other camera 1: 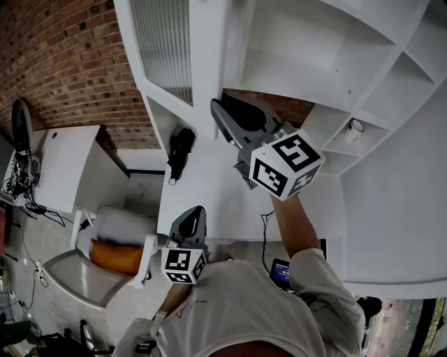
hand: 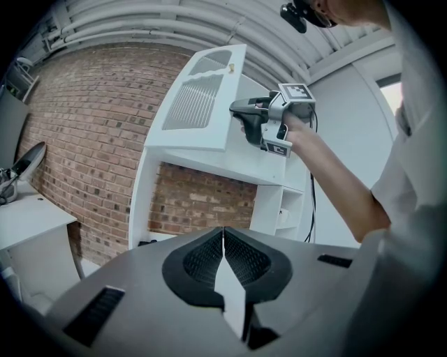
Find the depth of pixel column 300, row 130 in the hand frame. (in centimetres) approximately 17.5 centimetres
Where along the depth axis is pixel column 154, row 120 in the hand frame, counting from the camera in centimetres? approximately 32.8 centimetres
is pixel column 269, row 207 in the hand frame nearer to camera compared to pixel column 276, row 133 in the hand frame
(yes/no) no
